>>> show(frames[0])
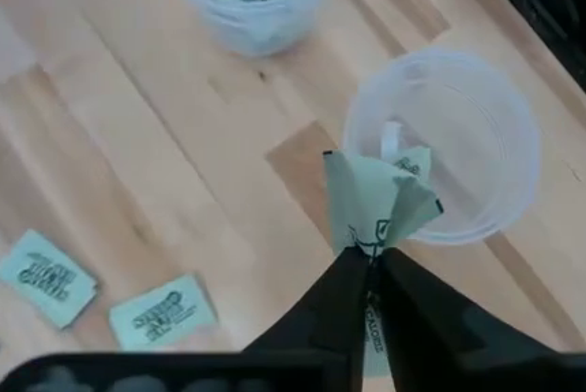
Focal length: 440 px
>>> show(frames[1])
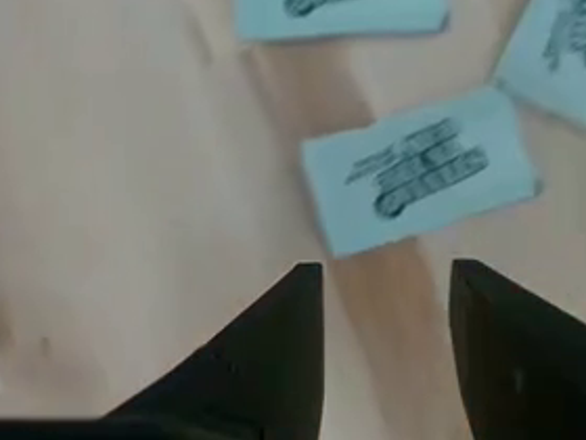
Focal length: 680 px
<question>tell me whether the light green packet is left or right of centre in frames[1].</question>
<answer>right</answer>
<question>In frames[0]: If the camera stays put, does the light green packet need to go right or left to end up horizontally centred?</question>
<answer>right</answer>
